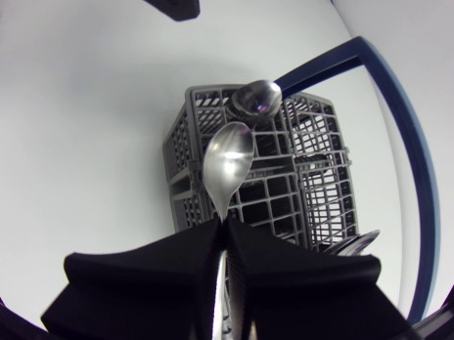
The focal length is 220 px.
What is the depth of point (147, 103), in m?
0.24
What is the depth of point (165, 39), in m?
0.27
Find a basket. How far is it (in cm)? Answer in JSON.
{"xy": [292, 199], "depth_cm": 15.1}
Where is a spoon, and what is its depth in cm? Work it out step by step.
Location: (238, 150)
Edges: (209, 196), (245, 124)
Size in the image = √((245 − 209)² + (196 − 124)²) = 80 px
Actual size ≈ 4.3 cm
Depth = focal length × actual size / size in the image = 220 × 4.3 / 80 = 11.8 cm
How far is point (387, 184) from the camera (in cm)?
44.8
